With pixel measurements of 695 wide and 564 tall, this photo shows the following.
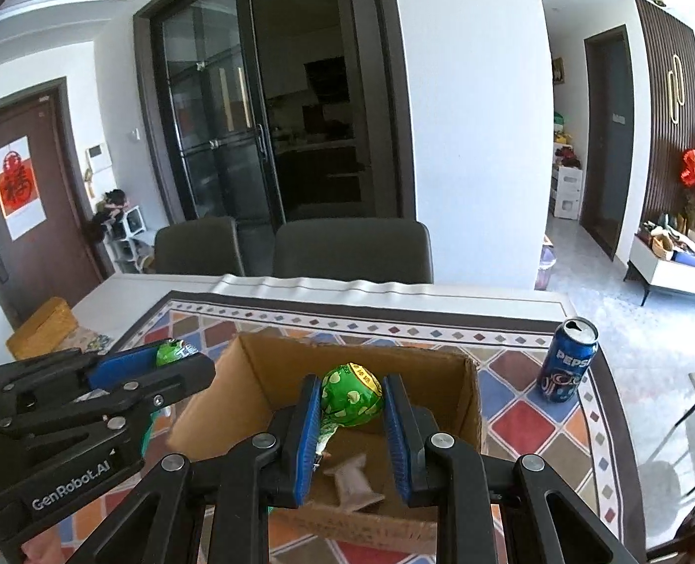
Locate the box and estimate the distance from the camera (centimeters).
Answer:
(469, 405), 21.9 centimeters

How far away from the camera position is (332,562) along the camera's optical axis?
203 mm

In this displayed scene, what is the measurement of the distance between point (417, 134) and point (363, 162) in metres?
0.44

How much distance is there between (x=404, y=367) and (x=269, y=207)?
148.5 cm

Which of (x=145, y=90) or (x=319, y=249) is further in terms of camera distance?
(x=145, y=90)

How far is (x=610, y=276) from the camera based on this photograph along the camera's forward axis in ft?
5.67

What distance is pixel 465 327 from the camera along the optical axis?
48.5 centimetres

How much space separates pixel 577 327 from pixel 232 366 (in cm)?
39.5

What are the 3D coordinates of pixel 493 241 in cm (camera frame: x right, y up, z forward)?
(64.4, 18.8, 124.2)

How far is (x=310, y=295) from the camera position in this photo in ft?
2.06

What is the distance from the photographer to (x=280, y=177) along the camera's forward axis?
1.59 meters

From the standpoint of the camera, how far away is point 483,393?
0.36 metres

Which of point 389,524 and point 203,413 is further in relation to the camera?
point 203,413

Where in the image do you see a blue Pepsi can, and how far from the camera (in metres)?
[566, 361], 0.284 metres

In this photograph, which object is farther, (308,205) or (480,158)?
(308,205)

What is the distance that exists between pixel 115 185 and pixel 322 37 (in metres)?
2.32

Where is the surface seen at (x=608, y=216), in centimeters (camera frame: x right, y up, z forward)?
(249.3, 68.4, 210.1)

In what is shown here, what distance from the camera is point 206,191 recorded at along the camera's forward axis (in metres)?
1.71

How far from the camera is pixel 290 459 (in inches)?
2.59
